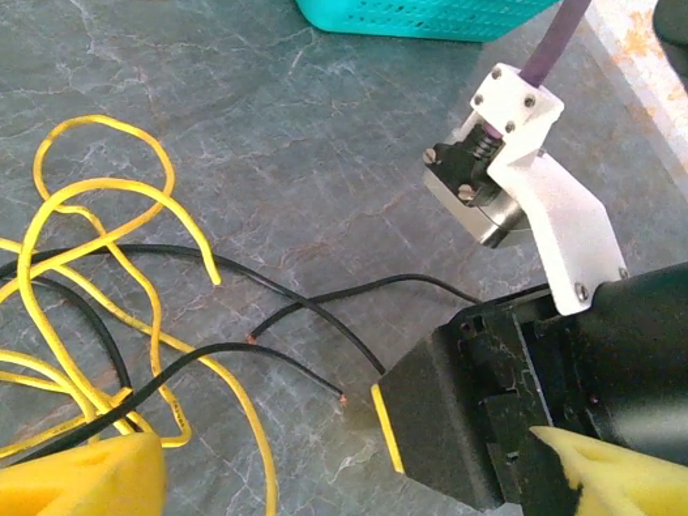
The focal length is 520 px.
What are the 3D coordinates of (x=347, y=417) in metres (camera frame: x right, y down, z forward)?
(0.002, 0.069, 0.221)

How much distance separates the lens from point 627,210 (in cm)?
42.9

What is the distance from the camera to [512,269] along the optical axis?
320mm

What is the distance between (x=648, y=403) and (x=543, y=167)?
0.08 metres

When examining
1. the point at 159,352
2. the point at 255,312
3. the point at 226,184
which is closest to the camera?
the point at 159,352

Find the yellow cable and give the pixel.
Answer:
(102, 120)

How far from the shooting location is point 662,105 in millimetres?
559

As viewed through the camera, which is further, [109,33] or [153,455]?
[109,33]

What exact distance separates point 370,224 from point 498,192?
0.377 ft

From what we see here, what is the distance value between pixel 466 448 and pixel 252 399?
87 millimetres

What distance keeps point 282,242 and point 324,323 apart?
0.142ft

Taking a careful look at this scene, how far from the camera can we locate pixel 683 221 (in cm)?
47.6

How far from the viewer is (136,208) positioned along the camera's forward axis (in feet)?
0.70

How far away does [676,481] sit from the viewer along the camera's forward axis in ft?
0.23

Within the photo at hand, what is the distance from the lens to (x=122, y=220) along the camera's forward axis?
209 millimetres

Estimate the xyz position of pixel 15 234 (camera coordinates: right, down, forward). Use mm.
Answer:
(-121, -9, 186)

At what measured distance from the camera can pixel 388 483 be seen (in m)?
0.22

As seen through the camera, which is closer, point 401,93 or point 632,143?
point 401,93
